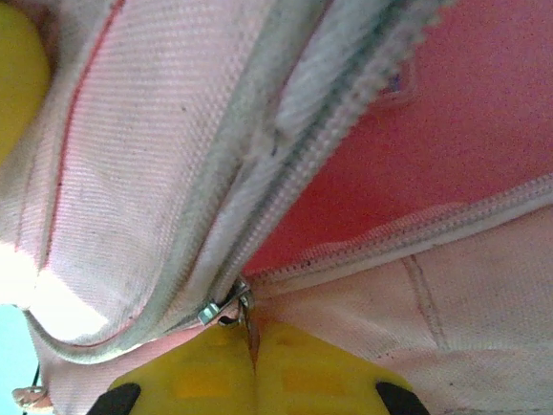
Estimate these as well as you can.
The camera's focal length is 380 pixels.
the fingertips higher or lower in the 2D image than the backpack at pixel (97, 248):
lower
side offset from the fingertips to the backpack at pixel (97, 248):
3.5 centimeters to the left
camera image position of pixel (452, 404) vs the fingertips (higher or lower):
lower
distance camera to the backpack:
8.3 centimeters
